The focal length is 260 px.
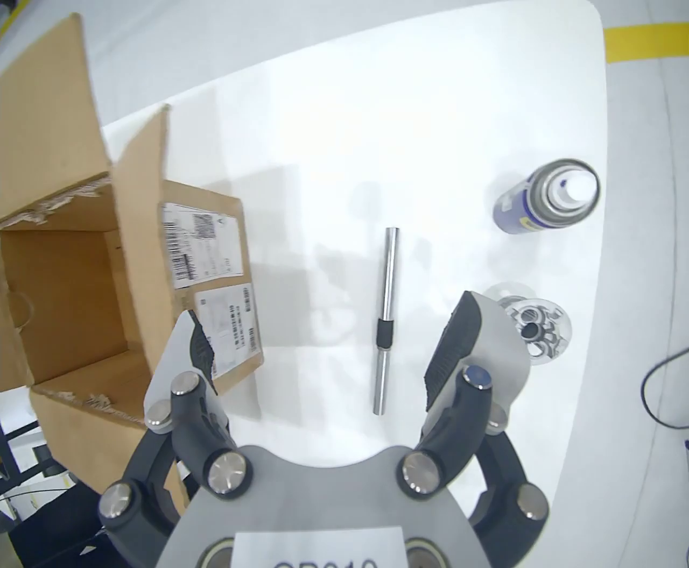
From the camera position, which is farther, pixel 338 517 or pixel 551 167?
pixel 551 167

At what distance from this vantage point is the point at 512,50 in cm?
22.2

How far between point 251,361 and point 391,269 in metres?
0.22

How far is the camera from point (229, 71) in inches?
12.59

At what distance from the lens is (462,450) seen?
63 millimetres

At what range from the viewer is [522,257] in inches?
9.96

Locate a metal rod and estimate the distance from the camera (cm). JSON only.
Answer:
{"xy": [387, 317], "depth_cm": 30.2}

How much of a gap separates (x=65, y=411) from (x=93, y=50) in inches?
22.96

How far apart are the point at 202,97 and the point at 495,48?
355mm

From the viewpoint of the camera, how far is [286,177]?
320mm

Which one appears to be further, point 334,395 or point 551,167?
point 334,395

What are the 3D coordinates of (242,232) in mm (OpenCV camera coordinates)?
(-127, -64, 338)

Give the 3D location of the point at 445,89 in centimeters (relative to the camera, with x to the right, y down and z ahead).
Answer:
(10.5, -19.2, 24.7)

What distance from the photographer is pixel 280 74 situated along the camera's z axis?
29.8 centimetres

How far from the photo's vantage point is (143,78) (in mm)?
369

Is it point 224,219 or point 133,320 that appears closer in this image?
point 224,219

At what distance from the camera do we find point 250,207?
34.4cm

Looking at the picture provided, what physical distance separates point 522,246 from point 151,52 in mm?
570
